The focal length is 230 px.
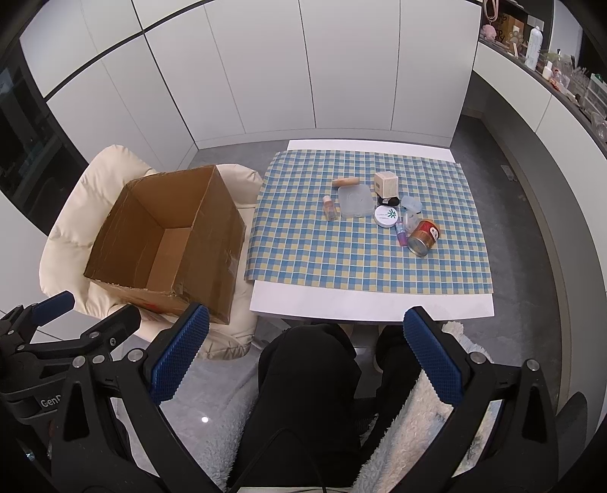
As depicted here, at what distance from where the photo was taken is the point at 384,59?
0.873m

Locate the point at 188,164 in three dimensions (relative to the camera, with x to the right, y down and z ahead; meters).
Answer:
(-0.832, -0.542, 1.466)

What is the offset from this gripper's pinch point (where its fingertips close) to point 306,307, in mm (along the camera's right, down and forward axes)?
(3, 97, 325)

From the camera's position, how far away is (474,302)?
15.83 inches

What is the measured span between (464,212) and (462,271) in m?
0.174

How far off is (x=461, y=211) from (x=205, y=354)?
2.236ft

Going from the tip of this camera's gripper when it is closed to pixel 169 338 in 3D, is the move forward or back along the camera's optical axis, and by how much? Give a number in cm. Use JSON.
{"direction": "back", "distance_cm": 5.7}

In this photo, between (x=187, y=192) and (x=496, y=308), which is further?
(x=496, y=308)

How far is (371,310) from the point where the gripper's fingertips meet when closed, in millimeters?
349

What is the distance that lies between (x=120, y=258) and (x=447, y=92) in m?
1.629

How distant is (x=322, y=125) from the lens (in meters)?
1.324

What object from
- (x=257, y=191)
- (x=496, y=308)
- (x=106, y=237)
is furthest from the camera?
(x=496, y=308)

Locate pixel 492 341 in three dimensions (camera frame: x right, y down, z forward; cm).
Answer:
(82.0, 44.2, 70.0)

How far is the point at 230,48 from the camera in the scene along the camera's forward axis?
0.881 m

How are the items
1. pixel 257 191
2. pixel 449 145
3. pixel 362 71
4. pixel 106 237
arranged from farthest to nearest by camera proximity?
pixel 449 145, pixel 362 71, pixel 257 191, pixel 106 237

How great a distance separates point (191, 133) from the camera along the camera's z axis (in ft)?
4.655

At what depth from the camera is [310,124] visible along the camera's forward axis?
1.322m

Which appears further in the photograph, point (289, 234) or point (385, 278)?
point (289, 234)

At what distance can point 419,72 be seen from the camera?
0.891 m

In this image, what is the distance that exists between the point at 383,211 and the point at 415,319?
467mm

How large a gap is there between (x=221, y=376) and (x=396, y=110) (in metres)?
1.612

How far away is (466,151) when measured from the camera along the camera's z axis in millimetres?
1248

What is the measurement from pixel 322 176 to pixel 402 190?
221 mm

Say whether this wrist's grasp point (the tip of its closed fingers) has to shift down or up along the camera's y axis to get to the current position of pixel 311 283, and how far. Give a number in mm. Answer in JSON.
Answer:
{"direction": "down", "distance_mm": 53}

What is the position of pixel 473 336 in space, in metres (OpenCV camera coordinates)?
(0.712, 0.405, 0.736)

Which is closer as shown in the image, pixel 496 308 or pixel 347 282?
pixel 347 282

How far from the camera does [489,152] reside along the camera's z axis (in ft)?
4.052
